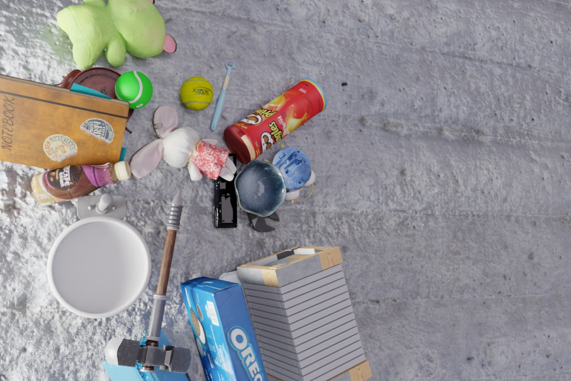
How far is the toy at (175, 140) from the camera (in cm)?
93.8
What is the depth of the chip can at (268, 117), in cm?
101.2
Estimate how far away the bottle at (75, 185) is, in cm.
86.8
